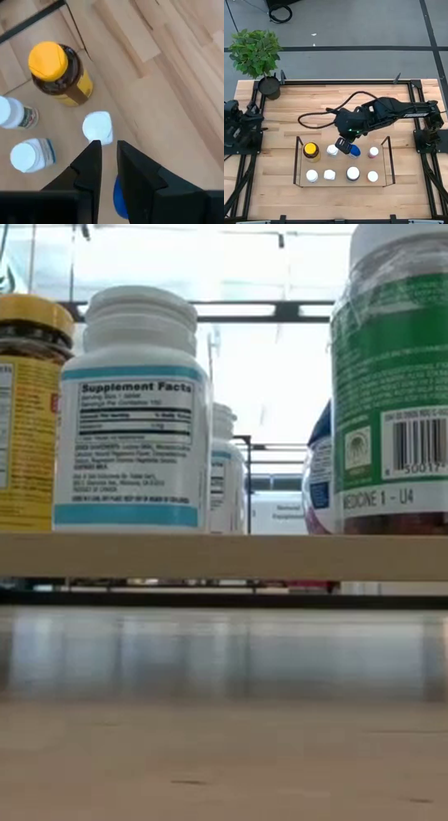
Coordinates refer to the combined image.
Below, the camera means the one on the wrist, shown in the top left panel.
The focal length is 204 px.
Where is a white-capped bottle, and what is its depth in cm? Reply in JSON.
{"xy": [97, 127], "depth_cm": 27.7}
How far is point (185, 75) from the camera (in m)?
0.393
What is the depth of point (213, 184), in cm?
35.8
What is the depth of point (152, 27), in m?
0.417
